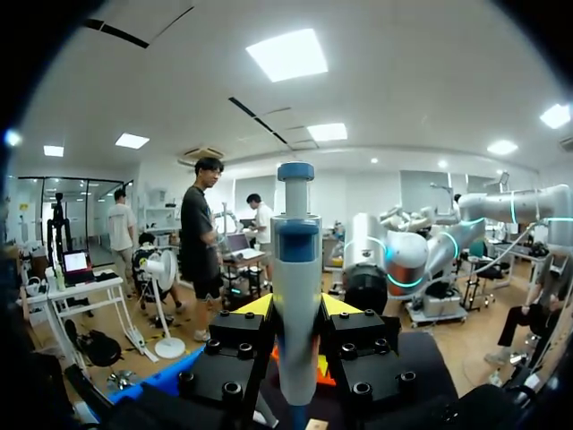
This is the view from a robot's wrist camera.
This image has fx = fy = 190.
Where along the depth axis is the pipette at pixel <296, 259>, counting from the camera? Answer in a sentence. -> The pipette at pixel <296, 259> is at a depth of 0.09 m.
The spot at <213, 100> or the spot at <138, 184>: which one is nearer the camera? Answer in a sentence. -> Comparing the spot at <213, 100> and the spot at <138, 184>, the smaller distance from the camera belongs to the spot at <213, 100>.
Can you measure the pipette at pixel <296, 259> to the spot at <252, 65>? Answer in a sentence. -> In the real scene, the pipette at pixel <296, 259> and the spot at <252, 65> are separated by 1.98 m, point to point.
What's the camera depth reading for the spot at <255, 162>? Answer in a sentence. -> The spot at <255, 162> lies at roughly 4.35 m from the camera.
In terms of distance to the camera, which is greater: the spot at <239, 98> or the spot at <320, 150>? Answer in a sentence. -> Between the spot at <239, 98> and the spot at <320, 150>, the object deeper in the scene is the spot at <320, 150>.
